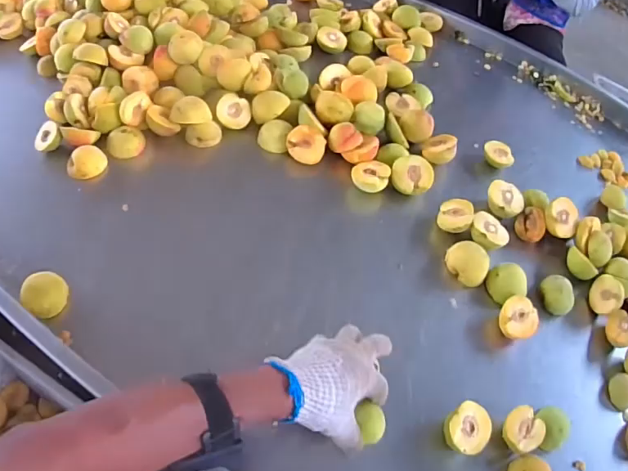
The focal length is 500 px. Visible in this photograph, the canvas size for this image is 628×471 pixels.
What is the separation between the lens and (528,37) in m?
1.365

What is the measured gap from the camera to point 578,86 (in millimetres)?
1107

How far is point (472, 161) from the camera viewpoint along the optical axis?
0.885 m

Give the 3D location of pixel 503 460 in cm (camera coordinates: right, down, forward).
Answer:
(25.1, 27.1, 55.4)

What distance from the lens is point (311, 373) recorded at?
0.457m

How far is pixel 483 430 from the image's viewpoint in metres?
0.545

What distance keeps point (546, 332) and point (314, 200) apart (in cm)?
40.8

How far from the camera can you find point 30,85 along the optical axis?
2.822ft

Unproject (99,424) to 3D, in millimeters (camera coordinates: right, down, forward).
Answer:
(-147, 136, 315)

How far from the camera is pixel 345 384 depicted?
1.549 ft

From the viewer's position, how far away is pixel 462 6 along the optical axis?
142.2 cm

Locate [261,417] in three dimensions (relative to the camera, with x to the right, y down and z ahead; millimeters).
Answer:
(-41, 157, 414)

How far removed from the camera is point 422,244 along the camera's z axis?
2.401ft
